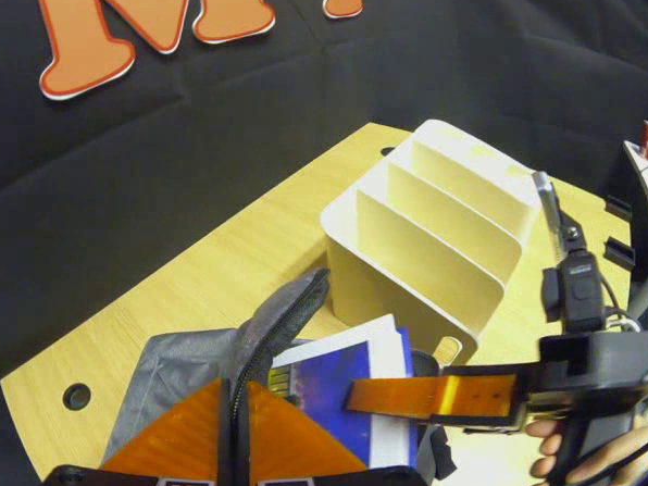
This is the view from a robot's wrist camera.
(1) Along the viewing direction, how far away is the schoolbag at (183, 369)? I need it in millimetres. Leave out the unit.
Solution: 411
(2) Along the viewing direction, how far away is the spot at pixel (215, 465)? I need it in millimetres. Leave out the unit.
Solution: 74
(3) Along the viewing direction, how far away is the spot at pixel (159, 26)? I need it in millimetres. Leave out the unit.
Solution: 328
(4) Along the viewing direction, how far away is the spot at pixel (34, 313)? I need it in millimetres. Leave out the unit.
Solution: 400
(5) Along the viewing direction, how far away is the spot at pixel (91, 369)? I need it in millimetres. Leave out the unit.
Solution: 440
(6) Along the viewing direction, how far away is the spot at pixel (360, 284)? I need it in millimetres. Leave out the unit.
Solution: 416
